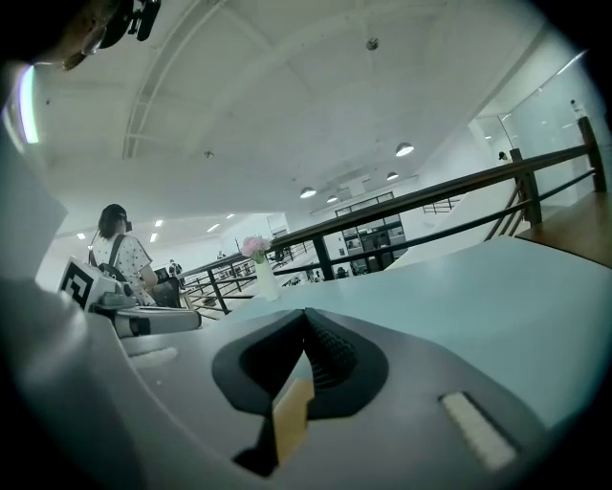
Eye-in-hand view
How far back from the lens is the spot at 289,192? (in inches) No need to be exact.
209 inches

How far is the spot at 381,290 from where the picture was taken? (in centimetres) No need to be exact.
43 centimetres

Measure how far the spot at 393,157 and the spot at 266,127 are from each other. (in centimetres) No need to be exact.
476 centimetres

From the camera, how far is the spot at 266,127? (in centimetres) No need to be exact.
277 centimetres

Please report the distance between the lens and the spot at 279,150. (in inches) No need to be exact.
145 inches

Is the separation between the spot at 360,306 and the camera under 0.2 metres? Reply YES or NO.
NO

